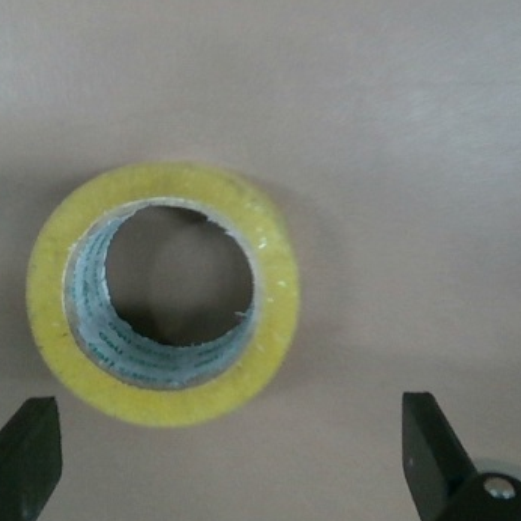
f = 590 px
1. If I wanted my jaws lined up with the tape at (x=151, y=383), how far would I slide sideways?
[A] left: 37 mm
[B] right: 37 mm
A
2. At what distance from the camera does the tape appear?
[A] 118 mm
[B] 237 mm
B
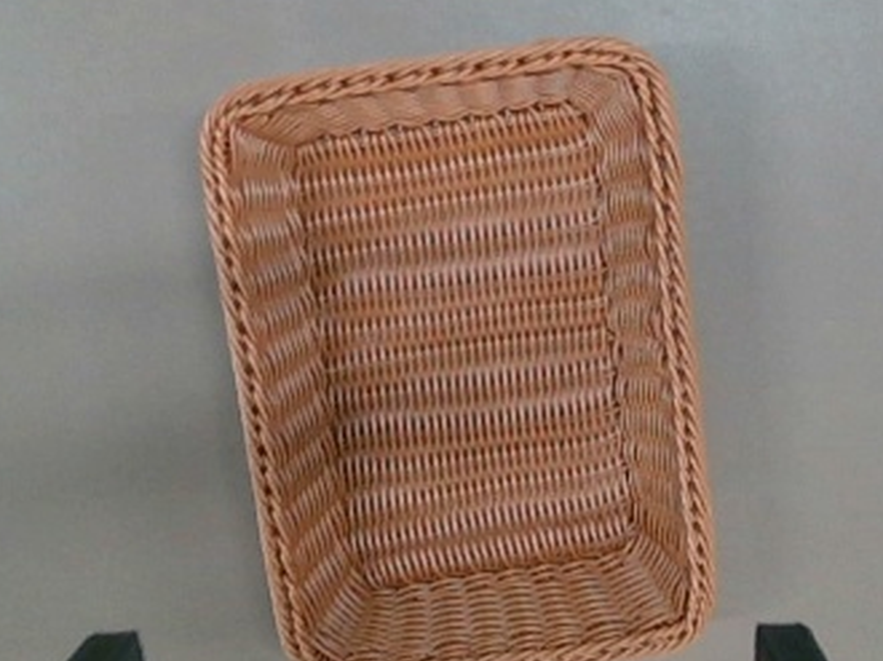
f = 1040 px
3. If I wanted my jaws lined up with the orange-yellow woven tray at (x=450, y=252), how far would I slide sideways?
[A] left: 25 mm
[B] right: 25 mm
A
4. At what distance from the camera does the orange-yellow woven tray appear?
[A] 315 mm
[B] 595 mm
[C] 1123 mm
B
